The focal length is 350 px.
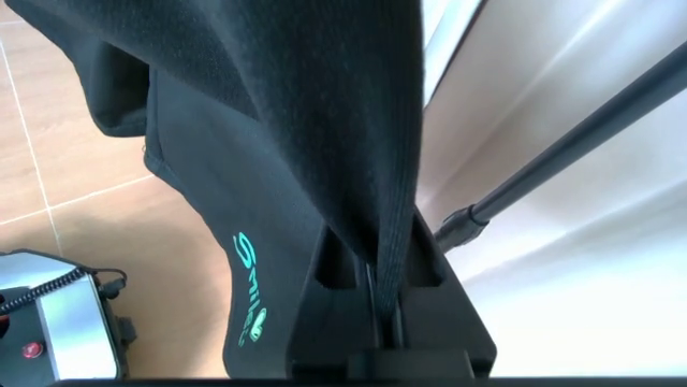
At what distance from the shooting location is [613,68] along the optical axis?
35.9 centimetres

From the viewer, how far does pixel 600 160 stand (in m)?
0.411

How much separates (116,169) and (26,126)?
301 mm

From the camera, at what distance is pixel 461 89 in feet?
1.767

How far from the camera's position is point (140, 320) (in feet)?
2.992

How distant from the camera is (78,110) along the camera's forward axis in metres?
1.126

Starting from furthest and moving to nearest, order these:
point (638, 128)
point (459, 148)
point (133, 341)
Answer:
1. point (133, 341)
2. point (459, 148)
3. point (638, 128)

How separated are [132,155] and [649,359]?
1318mm

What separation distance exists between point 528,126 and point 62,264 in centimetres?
89.8

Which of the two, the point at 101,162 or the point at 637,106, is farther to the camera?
the point at 101,162

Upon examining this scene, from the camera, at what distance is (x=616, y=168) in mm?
406

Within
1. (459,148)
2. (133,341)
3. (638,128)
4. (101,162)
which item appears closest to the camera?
(638,128)

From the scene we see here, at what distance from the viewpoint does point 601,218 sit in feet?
1.587

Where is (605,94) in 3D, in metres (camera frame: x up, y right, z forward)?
(0.107, 0.284, 0.363)

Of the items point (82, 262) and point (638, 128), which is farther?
point (82, 262)

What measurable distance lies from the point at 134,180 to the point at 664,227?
1244mm

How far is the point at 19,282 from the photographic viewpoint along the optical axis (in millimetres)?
669

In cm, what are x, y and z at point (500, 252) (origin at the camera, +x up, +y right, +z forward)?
(-11.3, 31.2, 66.7)

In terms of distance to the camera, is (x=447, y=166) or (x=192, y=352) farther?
(x=192, y=352)

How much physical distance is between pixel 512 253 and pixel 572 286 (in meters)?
0.139

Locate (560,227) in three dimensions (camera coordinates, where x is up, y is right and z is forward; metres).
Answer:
(-0.053, 0.350, 0.542)

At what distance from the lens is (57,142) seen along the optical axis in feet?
3.480

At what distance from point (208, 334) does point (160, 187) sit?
1.586 ft
